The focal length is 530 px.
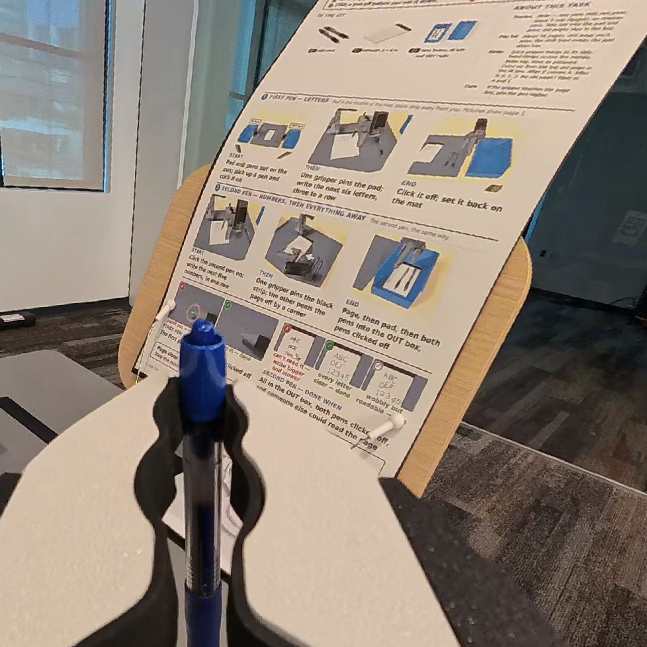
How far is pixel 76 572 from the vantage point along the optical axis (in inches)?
2.49

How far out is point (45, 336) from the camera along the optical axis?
9.458 feet

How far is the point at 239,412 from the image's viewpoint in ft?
0.36

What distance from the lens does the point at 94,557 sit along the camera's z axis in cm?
6.6

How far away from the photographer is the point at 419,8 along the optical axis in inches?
20.37

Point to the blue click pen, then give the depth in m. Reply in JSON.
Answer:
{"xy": [201, 515], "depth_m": 0.128}

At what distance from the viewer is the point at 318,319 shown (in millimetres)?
431

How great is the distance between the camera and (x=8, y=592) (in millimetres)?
58

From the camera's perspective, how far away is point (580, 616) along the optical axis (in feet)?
5.33
